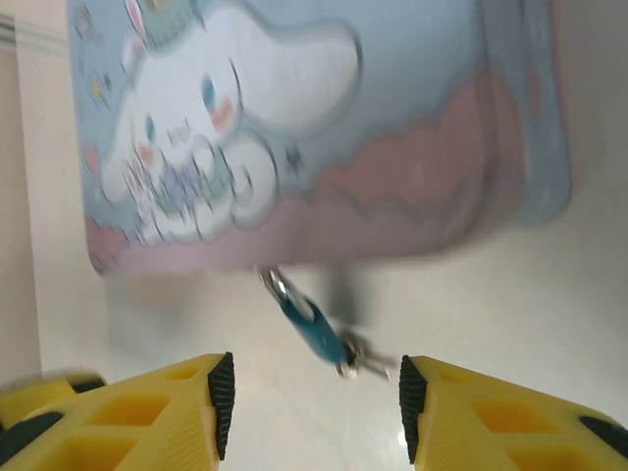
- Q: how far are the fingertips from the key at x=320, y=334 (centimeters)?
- About 5.5 centimeters.
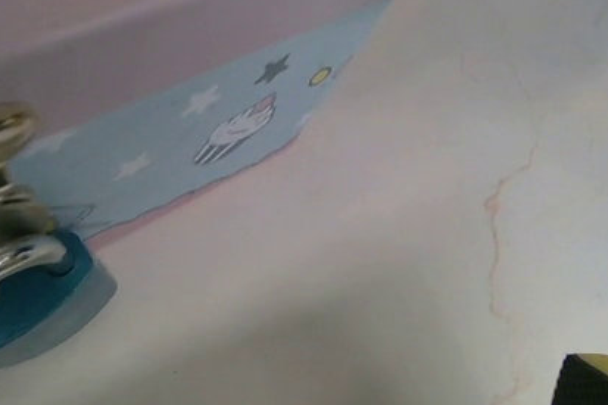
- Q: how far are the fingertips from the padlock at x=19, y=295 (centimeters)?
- About 4.1 centimeters.
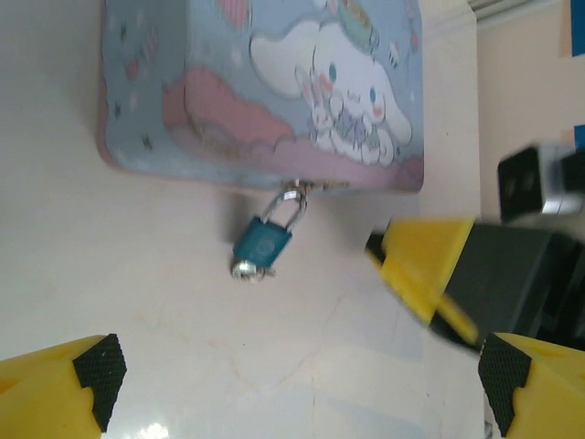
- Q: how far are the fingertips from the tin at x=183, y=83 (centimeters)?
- About 8.0 centimeters.
